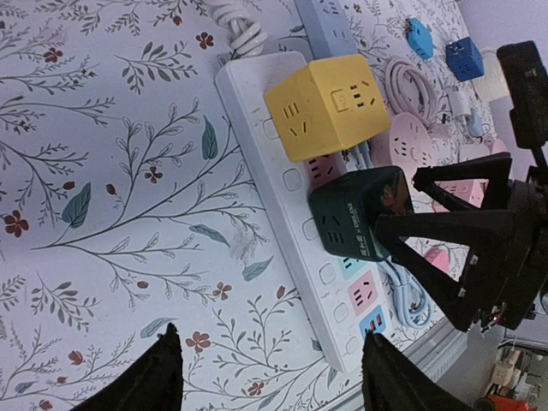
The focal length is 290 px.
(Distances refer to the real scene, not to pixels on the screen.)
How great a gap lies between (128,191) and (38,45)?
0.141 metres

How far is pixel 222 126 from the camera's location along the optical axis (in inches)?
8.92

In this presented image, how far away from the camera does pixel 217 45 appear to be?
0.743 feet

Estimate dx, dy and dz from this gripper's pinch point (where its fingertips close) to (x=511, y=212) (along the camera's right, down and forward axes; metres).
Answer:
(0.112, -0.047, 0.011)

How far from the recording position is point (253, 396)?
228 mm

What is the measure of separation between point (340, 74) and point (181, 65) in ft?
0.413

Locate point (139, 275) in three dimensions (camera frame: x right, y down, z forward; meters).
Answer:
(-0.094, 0.053, 0.190)

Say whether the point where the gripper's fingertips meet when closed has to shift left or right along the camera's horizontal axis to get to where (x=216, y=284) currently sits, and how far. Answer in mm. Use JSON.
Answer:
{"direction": "left", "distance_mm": 44}

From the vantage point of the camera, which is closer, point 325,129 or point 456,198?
point 325,129

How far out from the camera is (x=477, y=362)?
503 mm

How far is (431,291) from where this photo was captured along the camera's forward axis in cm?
14.1

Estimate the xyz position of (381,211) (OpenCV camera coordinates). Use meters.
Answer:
(0.073, 0.006, 0.185)

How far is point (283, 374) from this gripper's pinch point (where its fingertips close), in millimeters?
189

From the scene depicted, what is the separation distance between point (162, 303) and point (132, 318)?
1.02 inches

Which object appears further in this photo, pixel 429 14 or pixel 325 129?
pixel 429 14

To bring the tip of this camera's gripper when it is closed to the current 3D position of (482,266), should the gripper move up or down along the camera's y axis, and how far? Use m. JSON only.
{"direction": "up", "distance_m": 0.022}

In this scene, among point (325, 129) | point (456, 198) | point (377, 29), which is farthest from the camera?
point (377, 29)

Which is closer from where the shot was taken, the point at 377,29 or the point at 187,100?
the point at 187,100

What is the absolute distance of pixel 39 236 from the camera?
0.510 ft

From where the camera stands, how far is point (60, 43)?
16.0cm

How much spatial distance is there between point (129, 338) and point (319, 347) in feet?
0.592

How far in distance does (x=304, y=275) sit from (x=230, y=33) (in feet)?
0.715

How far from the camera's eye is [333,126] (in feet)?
0.554

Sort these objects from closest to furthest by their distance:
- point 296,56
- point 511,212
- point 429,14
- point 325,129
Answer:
point 511,212 < point 325,129 < point 296,56 < point 429,14

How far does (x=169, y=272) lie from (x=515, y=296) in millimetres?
221

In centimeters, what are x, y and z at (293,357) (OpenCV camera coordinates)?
(2.1, 14.8, 25.1)

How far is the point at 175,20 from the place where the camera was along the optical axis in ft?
0.681
